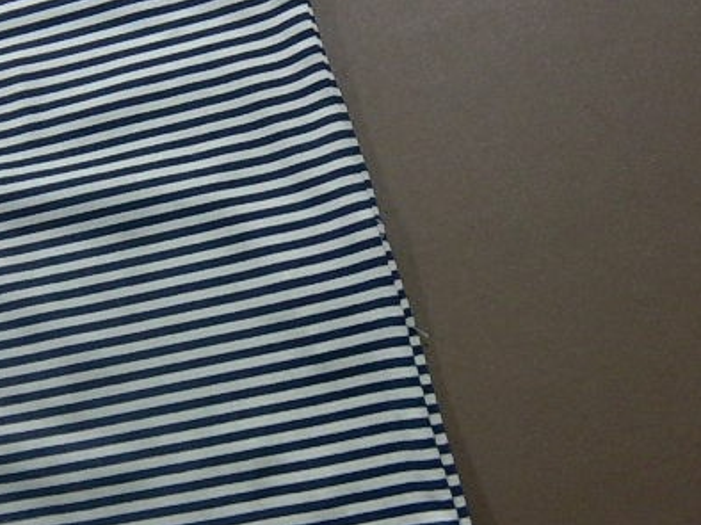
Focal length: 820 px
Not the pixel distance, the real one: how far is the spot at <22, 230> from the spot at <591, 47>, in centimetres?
about 20.5 centimetres
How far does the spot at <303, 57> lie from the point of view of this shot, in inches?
about 11.1 inches
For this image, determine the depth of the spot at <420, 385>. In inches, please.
about 10.2 inches
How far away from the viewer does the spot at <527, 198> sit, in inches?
about 10.7 inches
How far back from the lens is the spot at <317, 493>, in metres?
about 0.261 metres
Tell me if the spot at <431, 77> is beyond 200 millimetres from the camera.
yep
